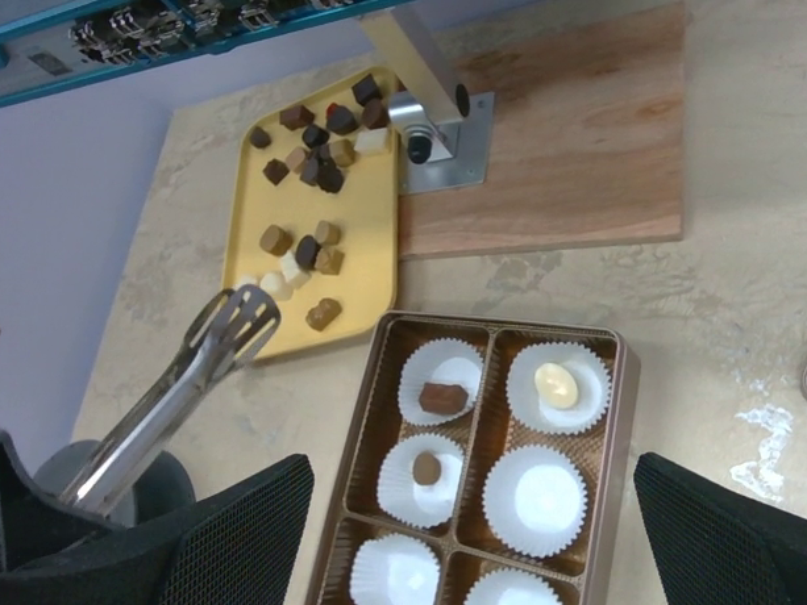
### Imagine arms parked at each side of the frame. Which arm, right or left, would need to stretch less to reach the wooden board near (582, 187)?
right

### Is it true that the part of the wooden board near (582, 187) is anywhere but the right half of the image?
no

